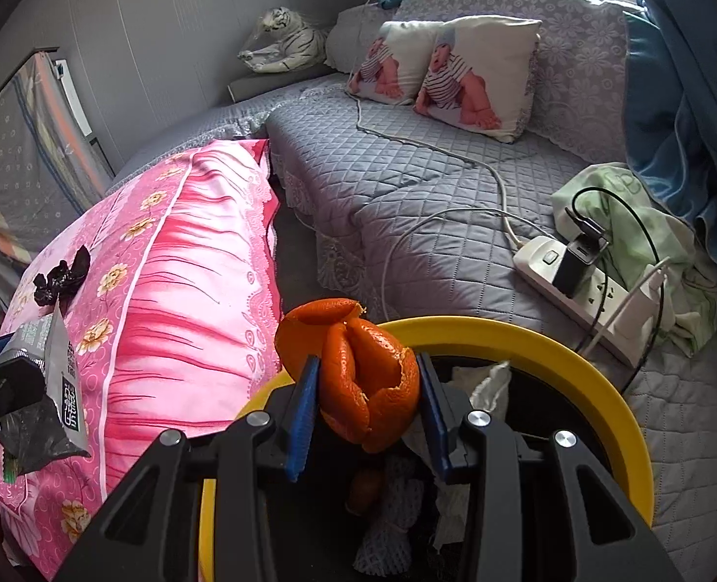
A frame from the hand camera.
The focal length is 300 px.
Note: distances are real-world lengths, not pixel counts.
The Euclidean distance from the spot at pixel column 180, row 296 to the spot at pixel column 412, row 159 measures 491 millimeters.
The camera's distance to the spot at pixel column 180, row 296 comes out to 243 millimeters.
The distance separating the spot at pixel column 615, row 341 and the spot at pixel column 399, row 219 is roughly 333 millimeters.
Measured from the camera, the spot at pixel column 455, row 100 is 648 millimeters away.
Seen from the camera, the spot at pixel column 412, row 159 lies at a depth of 552 millimeters.
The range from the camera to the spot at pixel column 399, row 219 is 431 millimeters.
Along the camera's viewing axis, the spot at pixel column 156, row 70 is 1305 millimeters out.
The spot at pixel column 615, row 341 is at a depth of 219 millimeters.
